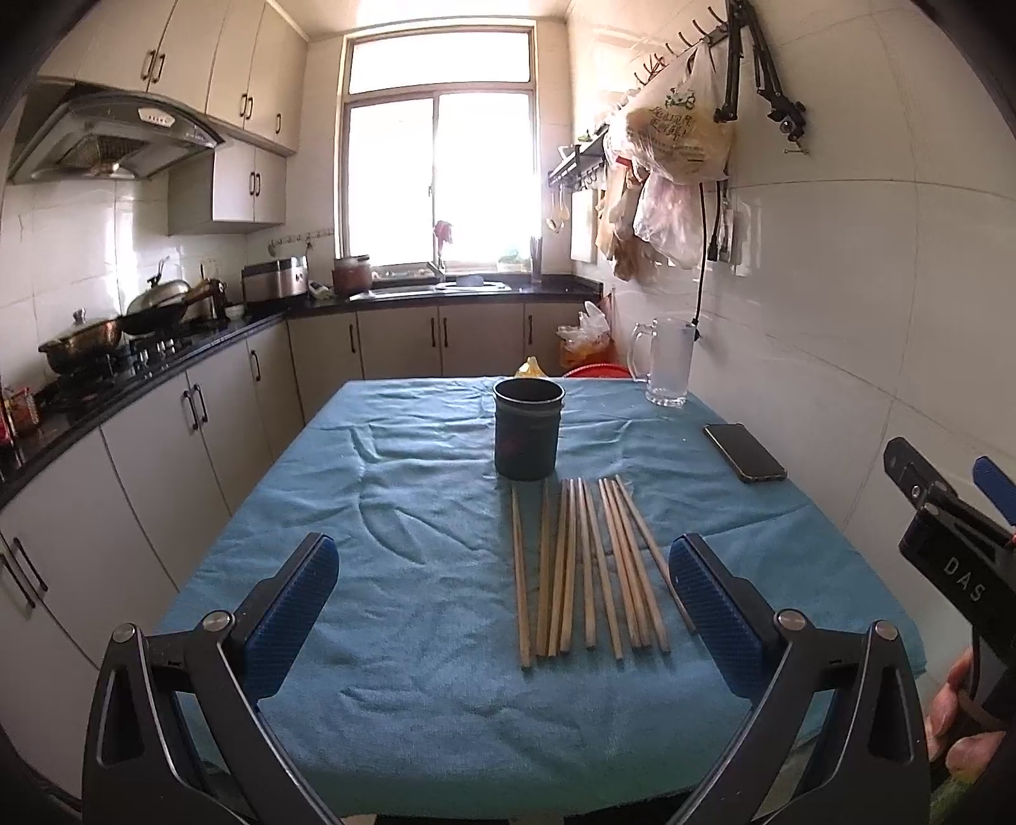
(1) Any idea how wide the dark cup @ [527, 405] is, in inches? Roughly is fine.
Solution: Just about 3 in.
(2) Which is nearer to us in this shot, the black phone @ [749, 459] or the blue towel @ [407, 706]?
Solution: The blue towel is closer to the camera.
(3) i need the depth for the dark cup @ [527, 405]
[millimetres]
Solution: Somewhere near 407 mm.
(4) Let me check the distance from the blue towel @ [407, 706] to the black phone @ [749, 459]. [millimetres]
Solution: Best guess: 504 mm.
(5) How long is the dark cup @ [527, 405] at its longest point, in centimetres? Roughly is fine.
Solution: Roughly 12 cm.
